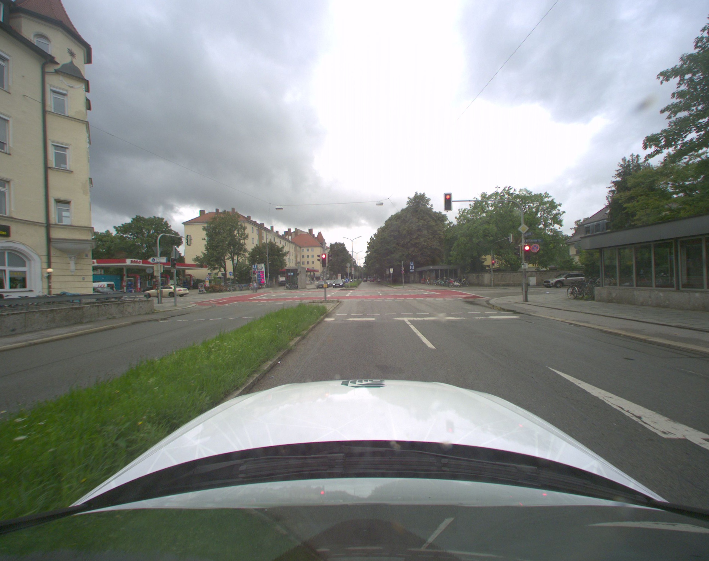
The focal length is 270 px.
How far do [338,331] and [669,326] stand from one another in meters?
8.87

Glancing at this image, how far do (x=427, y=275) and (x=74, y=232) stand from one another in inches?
1631

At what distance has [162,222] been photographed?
67698 mm

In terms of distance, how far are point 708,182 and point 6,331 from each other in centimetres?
2563

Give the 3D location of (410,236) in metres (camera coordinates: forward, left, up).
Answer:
(54.26, -10.41, 8.53)

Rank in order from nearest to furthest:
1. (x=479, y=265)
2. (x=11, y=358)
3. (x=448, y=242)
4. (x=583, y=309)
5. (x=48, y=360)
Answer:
(x=48, y=360) → (x=11, y=358) → (x=583, y=309) → (x=479, y=265) → (x=448, y=242)

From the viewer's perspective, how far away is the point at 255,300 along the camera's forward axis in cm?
2154

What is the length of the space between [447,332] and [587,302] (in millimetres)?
9399

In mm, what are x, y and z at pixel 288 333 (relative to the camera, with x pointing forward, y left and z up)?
(5703, 1527, -1149)

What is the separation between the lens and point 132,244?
64669 mm

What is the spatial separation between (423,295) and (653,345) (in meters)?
16.1

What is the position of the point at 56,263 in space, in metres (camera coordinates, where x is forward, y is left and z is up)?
(16.93, 19.34, 1.00)

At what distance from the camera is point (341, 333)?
7273mm

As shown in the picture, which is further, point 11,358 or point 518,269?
point 518,269

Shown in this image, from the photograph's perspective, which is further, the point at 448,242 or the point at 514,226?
the point at 448,242

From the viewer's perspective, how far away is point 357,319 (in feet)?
31.8

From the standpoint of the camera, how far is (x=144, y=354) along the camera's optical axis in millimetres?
5817

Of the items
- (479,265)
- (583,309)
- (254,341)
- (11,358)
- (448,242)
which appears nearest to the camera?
(254,341)

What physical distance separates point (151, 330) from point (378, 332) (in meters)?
8.05

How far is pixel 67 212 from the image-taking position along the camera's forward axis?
19.4 meters

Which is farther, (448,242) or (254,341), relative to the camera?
(448,242)

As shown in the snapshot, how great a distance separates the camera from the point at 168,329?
9.11 meters

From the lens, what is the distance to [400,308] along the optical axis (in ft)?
42.5
